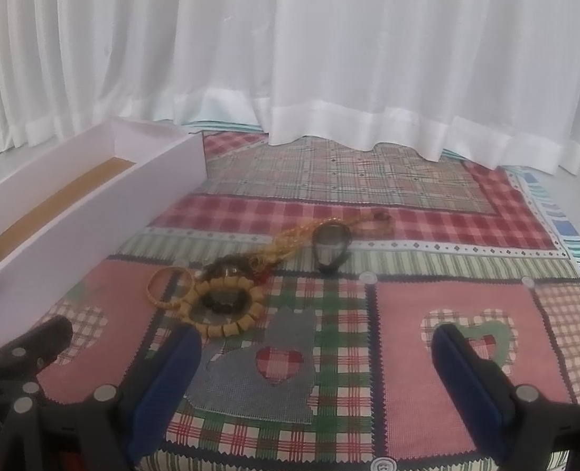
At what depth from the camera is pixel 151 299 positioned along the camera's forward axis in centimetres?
36.0

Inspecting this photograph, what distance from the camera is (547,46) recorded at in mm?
462

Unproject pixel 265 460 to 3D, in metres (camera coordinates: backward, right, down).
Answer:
(-0.224, -0.024, 0.187)

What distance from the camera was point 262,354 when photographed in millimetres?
313

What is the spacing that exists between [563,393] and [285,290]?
36.2 cm

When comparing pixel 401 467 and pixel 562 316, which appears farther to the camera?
pixel 562 316

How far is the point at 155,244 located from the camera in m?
0.44

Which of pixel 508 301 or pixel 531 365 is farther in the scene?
pixel 508 301

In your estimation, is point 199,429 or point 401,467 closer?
point 401,467

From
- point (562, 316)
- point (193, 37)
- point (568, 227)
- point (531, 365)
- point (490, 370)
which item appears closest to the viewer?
point (490, 370)

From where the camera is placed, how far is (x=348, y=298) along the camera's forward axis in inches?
14.43

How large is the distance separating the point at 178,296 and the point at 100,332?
10.8cm

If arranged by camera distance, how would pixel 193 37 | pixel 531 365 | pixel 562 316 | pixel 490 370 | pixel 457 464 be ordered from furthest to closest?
1. pixel 193 37
2. pixel 562 316
3. pixel 531 365
4. pixel 457 464
5. pixel 490 370

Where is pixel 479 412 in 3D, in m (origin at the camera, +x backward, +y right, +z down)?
(-0.069, 0.051, 0.050)

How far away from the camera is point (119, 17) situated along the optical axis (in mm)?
596

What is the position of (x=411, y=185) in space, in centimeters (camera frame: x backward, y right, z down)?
(-56.6, 22.3, -9.3)

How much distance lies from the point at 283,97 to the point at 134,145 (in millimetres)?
329

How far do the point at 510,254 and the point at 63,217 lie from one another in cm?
63.1

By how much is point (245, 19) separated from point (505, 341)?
0.77 meters

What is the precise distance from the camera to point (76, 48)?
25.19 inches

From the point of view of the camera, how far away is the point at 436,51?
53.8 cm

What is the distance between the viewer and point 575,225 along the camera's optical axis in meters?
0.48

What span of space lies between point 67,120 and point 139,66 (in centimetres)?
33.9
